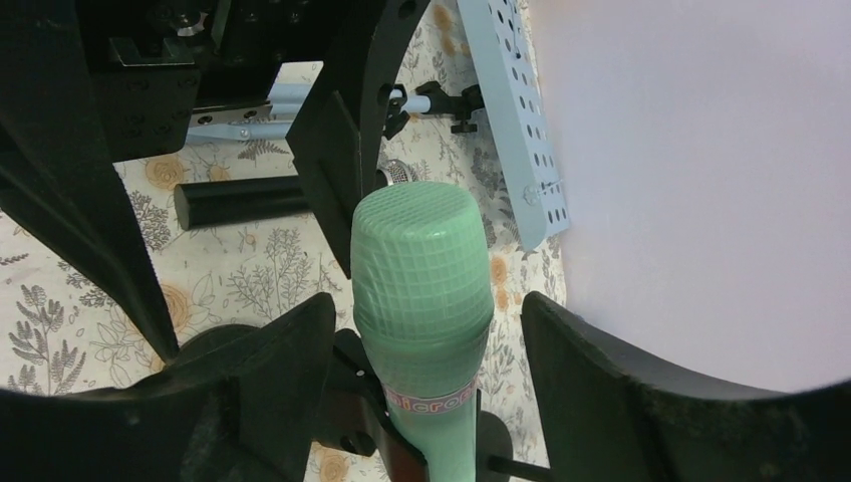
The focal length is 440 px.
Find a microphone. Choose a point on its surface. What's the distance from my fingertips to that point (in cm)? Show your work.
Where the fingertips would meet: at (427, 299), depth ≈ 14.9 cm
Microphone: at (420, 263), depth ≈ 11.2 cm
Ahead = object depth - fingertip depth = 11.2 - 14.9 = -3.7 cm
Right of the fingertips ≈ -0.1 cm
Down from the fingertips ≈ -1.4 cm
Total distance = sqrt(ahead^2 + right^2 + down^2) = sqrt((-3.7)^2 + (-0.1)^2 + (-1.4)^2) = 4.0 cm
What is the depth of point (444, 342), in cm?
12.3
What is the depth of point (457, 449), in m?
0.162
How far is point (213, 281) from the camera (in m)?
0.346
